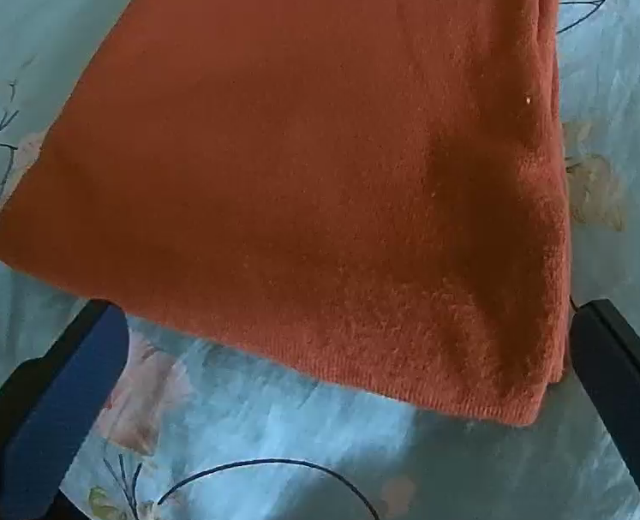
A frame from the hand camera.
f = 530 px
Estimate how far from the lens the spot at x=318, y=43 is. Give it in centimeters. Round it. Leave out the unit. 21
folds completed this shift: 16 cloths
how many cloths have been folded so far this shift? 16 cloths
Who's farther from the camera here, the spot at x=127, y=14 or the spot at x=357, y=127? spot at x=127, y=14
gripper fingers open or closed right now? open, spread wide apart
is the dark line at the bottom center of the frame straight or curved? curved, like an arch
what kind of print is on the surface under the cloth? faded floral print
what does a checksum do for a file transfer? It lets the receiver check whether the data was corrupted along the way.
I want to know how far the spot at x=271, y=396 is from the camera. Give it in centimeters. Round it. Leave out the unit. 19
